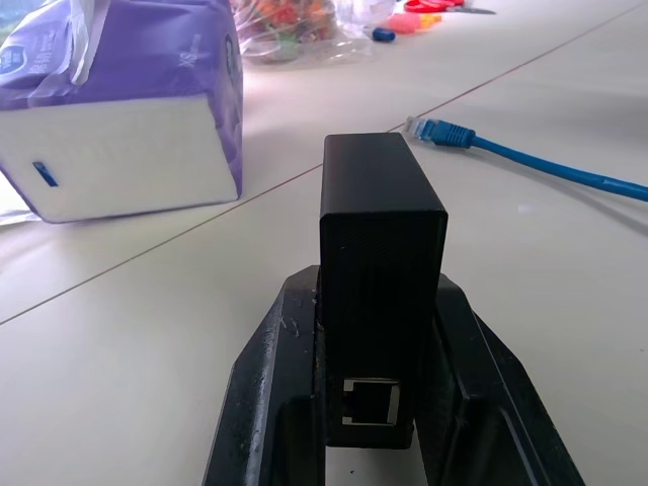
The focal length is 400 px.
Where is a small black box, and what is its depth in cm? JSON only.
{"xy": [383, 220], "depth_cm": 6.1}
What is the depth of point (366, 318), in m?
0.069
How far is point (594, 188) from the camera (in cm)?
18.6
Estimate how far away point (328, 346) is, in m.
0.072
